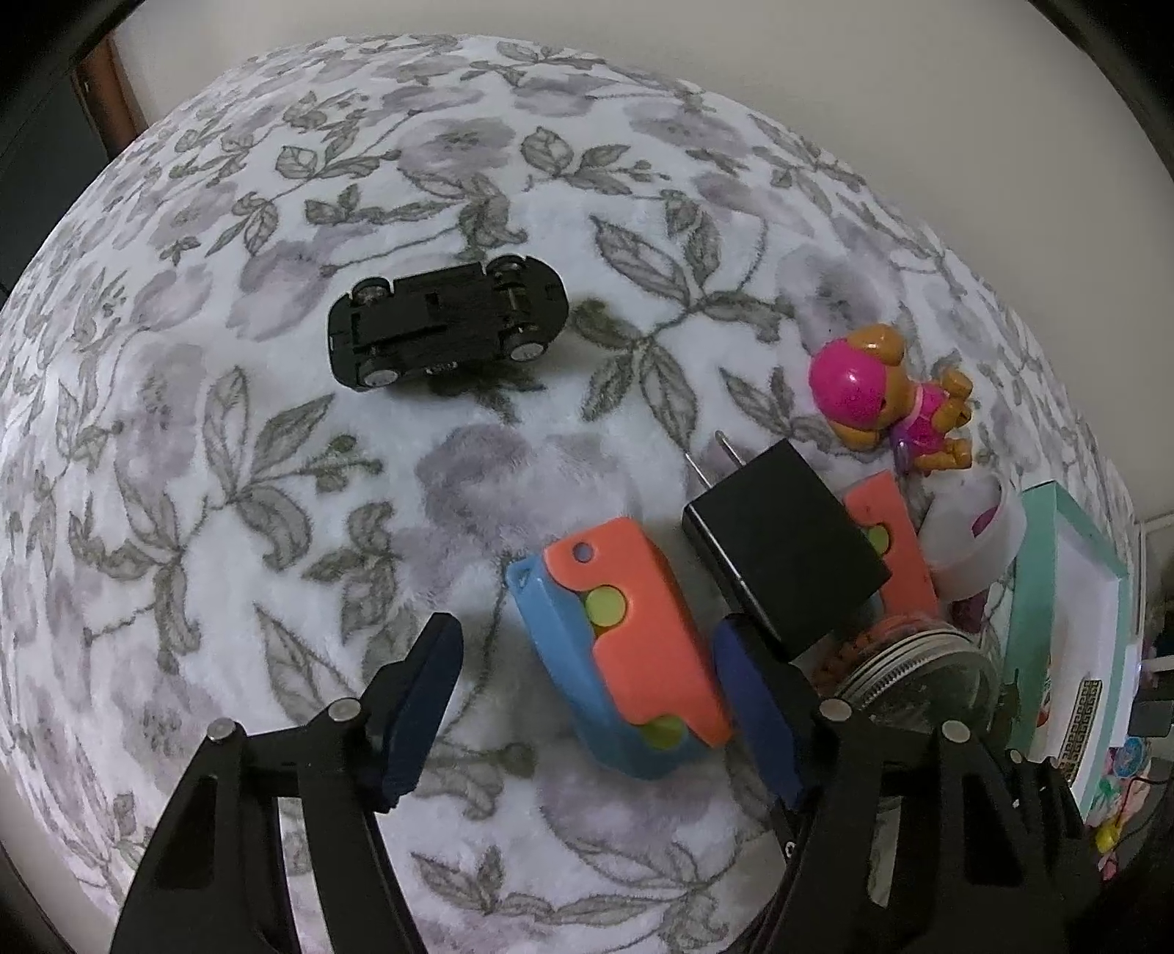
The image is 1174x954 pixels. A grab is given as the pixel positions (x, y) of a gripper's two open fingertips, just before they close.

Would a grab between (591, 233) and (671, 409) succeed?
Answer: No

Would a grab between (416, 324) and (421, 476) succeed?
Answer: No

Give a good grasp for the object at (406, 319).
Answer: [[362, 277], [451, 456]]

